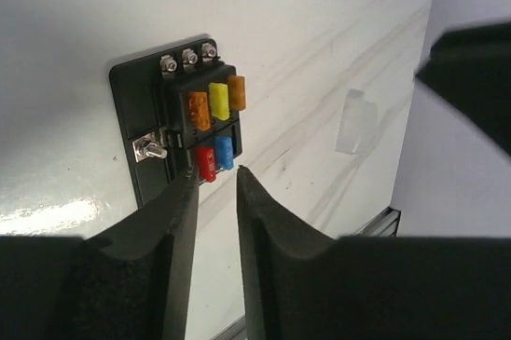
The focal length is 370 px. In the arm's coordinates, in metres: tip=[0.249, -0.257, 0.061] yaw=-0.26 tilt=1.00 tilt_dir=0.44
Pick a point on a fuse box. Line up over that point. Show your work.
Fuse box: pixel (178, 97)
Going straight down, the gripper lands at: (135, 147)
Gap right in the image ≈ 0.018 m
Gap up in the image ≈ 0.023 m
Image right, in the arm's axes = (cos(yaw), sin(yaw)) = (cos(-0.26), sin(-0.26)) = (0.966, -0.257)
Image up, in the arm's axes = (-sin(yaw), cos(yaw)) = (0.257, 0.966)
Move = gap right × image right + gap up × image up = 0.018 × (0.966, -0.257) + 0.023 × (0.257, 0.966) = (0.023, 0.018) m
New position = tip + move = (0.249, -0.257) + (0.023, 0.018) = (0.272, -0.239) m
Distance to move = √(0.023² + 0.018²) = 0.029 m
Lined up before moving (within 0.02 m)? 0.029 ≥ 0.02, so no
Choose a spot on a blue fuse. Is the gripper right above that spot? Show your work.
Blue fuse: pixel (224, 149)
Going straight down, the gripper lands at: (135, 147)
Gap right in the image ≈ 0.040 m
Gap up in the image ≈ -0.008 m
Image right, in the arm's axes = (cos(yaw), sin(yaw)) = (cos(-0.26), sin(-0.26)) = (0.966, -0.257)
Image up, in the arm's axes = (-sin(yaw), cos(yaw)) = (0.257, 0.966)
Move = gap right × image right + gap up × image up = 0.040 × (0.966, -0.257) + (-0.008) × (0.257, 0.966) = (0.037, -0.018) m
New position = tip + move = (0.249, -0.257) + (0.037, -0.018) = (0.286, -0.275) m
Distance to move = √(0.037² + (-0.018)²) = 0.041 m
Lined up (within 0.02 m)? 0.041 ≥ 0.02, so no
